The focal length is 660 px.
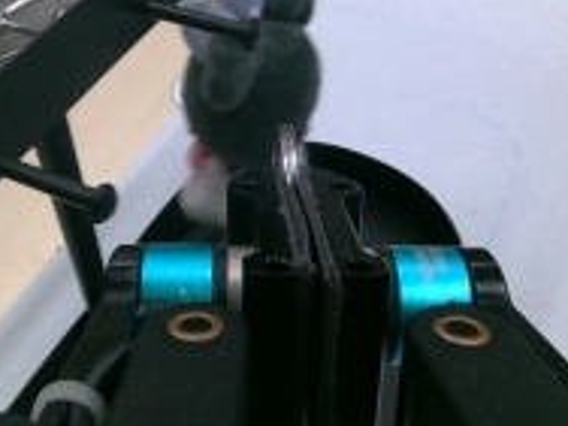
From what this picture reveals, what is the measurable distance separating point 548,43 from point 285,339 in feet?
1.470

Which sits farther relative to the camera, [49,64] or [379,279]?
[49,64]

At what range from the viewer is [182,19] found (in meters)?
0.181

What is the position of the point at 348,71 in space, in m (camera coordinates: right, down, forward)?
(0.043, -0.096, 0.447)

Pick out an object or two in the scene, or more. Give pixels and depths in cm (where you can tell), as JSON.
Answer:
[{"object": "small metal ring", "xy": [285, 152]}, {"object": "grey plush keychain", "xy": [249, 80], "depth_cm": 23.8}]

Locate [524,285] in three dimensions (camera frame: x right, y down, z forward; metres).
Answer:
(0.121, 0.037, 0.348)

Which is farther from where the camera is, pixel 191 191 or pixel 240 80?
pixel 191 191

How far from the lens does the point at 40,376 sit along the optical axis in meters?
0.297

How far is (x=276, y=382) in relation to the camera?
8.3cm

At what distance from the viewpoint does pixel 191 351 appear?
0.218 feet

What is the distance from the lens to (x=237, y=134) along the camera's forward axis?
10.05 inches

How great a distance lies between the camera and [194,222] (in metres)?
0.323

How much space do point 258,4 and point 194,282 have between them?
0.622 ft

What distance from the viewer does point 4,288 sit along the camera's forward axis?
0.350m

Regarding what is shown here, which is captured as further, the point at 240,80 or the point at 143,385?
the point at 240,80

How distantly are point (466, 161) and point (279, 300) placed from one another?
339 mm

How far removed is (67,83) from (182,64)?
1.040 feet

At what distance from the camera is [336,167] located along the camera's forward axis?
36.5 centimetres
